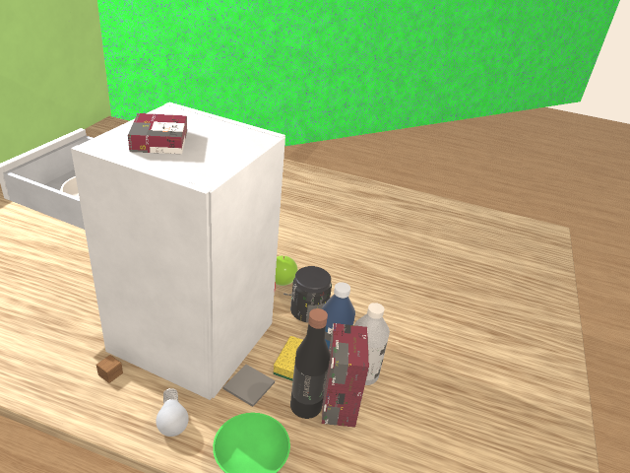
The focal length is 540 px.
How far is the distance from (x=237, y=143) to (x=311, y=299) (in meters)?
0.40

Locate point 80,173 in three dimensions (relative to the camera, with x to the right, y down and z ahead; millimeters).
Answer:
(-368, -98, 846)

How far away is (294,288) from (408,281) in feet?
1.11

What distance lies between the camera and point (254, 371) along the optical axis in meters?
1.06

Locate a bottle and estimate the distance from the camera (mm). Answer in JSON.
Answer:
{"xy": [311, 369], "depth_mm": 917}

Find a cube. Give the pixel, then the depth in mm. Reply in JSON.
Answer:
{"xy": [109, 369], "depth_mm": 1002}

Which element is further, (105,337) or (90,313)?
(90,313)

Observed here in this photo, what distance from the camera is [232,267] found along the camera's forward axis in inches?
35.64

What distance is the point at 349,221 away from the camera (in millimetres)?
1565

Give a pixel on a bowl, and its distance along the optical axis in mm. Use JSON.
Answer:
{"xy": [251, 444], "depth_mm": 932}

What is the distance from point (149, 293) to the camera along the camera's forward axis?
3.026 ft

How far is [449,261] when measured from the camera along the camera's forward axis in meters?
1.45

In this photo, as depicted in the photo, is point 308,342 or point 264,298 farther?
point 264,298

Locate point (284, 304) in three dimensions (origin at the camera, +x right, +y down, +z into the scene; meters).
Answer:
(-0.069, 0.156, 1.244)

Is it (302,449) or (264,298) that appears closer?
(302,449)

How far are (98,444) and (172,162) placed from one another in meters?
0.49

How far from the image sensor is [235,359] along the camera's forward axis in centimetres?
105.2

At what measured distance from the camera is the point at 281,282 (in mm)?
1265

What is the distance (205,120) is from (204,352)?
408 mm

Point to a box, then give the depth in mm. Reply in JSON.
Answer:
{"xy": [346, 374], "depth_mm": 909}

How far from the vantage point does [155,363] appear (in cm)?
102.2
